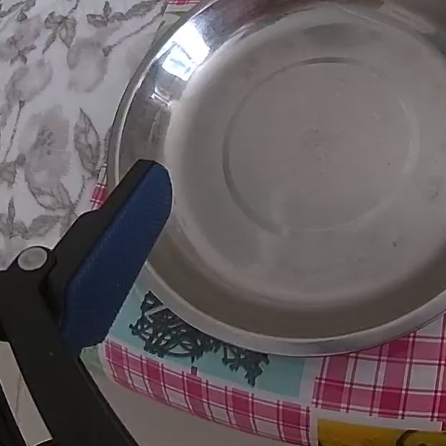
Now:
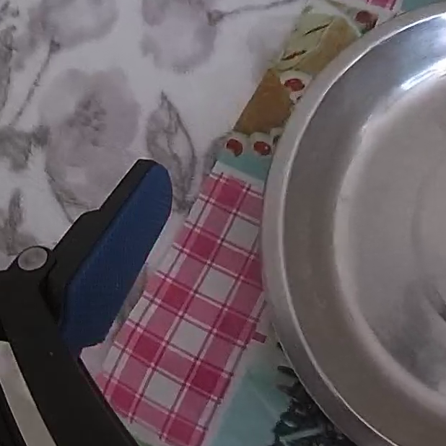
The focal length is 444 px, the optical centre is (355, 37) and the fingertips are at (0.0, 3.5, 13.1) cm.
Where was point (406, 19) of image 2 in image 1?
[195, 9]
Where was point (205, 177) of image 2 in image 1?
[105, 152]
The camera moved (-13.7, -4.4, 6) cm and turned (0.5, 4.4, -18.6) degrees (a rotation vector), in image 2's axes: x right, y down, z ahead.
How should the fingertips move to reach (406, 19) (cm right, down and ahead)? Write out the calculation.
Same point in image 1: (195, 9)
Lens distortion: small
Corrected for the turn = (195, 9) rotated by (-0.5, -4.4, 18.6) degrees = (174, -45)
Parallax in x = 174 - 406 = -232 px
Pixels from centre = 174 - 355 = -181 px
Depth = (focal length × move right - pixels from centre × move ahead) / parallax = (444 × (-13.7) - (-181) × 6) / (-232) = (-6082.8 - (-1086)) / (-232) = -4996.8 / (-232) = 21.5 cm
Right of the camera = (x - centre x) × depth / focal length = (406 - 355) × 21.5 / 444 = 2.5 cm
Down from the camera = (y - centre y) × depth / focal length = (19 - 37) × 21.5 / 444 = -0.9 cm
Offset = (right, down, depth) - fingertips = (2.5, -0.9, 21.5) - (0.0, 3.5, 13.1) = (2.5, -4.4, 8.4) cm
Is that point where the fingertips would close? no
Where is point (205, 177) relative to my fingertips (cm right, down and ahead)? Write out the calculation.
Same point in image 1: (105, 152)
Lens distortion: too large to triangulate
Estimated depth ≈ 18.4 cm
Right of the camera ≈ -6.7 cm
Down from the camera ≈ 6.3 cm
Offset = (right, down, depth) - fingertips = (-6.7, 6.3, 18.4) - (0.0, 3.5, 13.1) = (-6.7, 2.8, 5.3) cm
Is that point where the fingertips would close? no
